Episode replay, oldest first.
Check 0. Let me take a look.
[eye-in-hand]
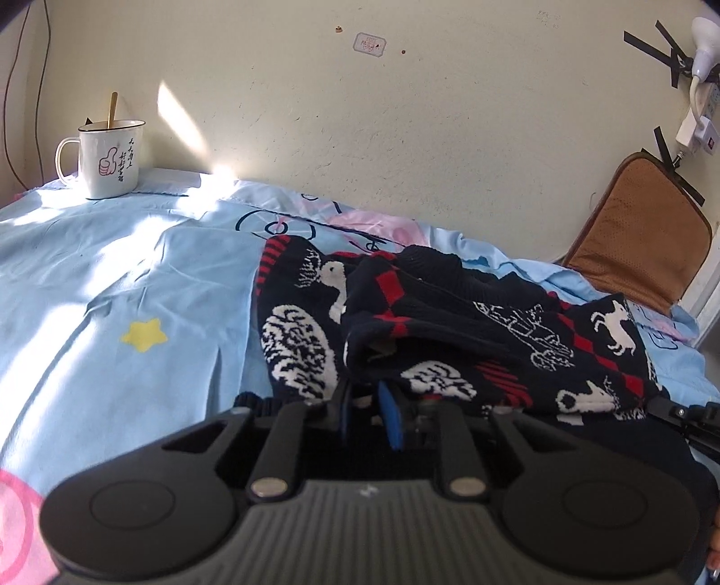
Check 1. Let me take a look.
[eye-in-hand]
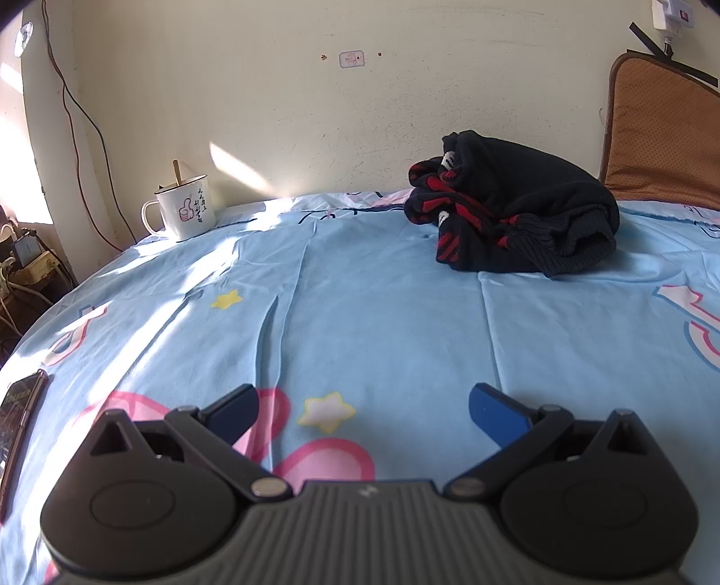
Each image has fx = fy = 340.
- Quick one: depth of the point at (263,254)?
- About 329 millimetres
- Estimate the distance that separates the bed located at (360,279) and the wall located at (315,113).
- About 305 millimetres
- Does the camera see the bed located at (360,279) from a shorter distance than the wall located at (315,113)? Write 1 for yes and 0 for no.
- 1
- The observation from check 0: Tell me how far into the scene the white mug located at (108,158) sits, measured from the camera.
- About 258 millimetres
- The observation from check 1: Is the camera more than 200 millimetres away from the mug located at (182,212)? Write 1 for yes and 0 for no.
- 1
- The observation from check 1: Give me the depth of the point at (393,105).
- About 395 millimetres
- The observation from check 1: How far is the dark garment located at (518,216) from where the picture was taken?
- About 255 millimetres
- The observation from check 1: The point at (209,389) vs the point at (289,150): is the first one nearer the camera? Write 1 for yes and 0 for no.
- 1
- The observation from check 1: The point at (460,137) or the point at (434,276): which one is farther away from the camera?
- The point at (460,137)
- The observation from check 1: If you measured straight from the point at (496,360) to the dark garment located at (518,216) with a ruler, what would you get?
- About 143 millimetres
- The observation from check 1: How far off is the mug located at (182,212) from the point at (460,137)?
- About 388 millimetres
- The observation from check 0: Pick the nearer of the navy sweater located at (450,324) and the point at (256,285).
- The navy sweater located at (450,324)
